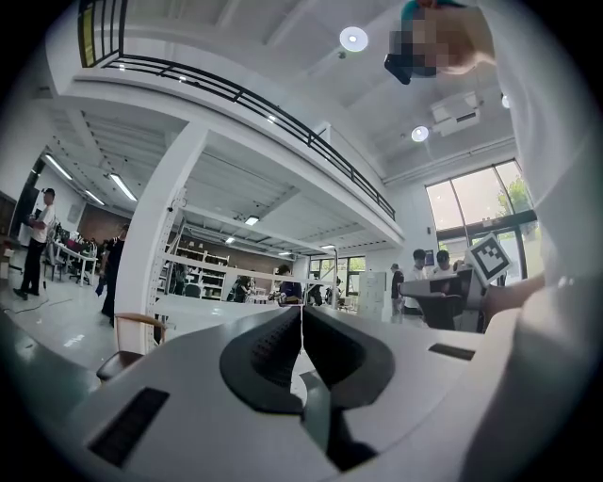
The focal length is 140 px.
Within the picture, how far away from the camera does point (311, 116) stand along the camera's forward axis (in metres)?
3.012

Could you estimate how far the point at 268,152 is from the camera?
4.675ft

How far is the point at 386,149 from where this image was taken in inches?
157.01

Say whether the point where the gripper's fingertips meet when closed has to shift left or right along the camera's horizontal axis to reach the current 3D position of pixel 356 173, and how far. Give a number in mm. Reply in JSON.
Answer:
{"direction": "right", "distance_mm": 1298}

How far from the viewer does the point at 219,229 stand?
1.517 m

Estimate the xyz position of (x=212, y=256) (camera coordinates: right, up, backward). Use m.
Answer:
(-3.362, -0.659, -4.894)

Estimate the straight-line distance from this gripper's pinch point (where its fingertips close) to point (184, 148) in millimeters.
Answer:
1521

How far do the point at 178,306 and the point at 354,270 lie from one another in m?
5.025

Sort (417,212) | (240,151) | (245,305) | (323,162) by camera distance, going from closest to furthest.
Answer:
(240,151), (245,305), (323,162), (417,212)

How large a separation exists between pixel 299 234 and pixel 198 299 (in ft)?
11.589

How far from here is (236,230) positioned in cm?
148.7

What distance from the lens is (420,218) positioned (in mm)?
3698

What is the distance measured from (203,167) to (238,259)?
12.114ft

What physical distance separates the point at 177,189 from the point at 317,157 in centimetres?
167.4

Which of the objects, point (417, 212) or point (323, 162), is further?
point (417, 212)

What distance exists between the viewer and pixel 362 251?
4878 millimetres

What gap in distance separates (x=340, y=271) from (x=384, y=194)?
10.828ft

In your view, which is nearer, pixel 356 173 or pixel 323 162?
pixel 323 162

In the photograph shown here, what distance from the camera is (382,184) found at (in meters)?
4.609

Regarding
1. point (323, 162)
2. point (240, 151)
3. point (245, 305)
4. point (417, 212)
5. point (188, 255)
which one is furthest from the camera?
point (188, 255)

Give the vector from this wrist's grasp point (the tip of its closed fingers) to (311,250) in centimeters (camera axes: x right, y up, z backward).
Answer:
(14.6, -12.0, -199.5)

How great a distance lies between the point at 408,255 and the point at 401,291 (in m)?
4.703

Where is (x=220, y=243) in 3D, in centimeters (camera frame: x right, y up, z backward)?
(-310.5, -15.9, -511.0)

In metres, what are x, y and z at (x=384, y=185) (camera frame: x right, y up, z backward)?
(3.174, 2.027, -4.766)

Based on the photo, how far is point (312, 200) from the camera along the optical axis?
2625 millimetres

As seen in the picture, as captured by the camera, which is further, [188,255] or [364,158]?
[188,255]

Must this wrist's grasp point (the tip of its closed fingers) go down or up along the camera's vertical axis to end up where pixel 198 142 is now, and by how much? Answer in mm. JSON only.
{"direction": "up", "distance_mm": 923}
